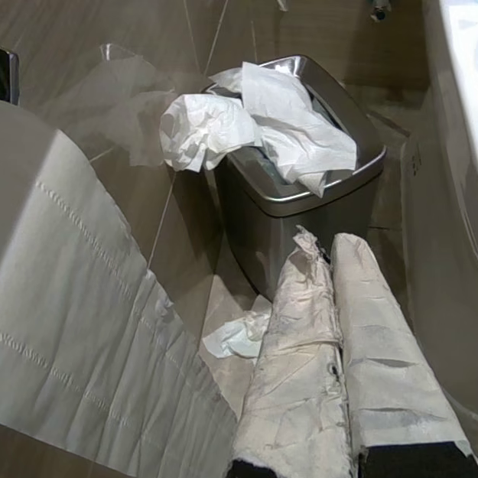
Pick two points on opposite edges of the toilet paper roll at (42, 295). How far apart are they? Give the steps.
Real size ≈ 10.1 cm
Edge pixels: (1, 425), (87, 159)
Size in pixels = √((87 − 1)² + (425 − 159)²) = 280 px
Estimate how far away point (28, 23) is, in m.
0.290
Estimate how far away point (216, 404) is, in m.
0.459
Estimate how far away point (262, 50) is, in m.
1.048
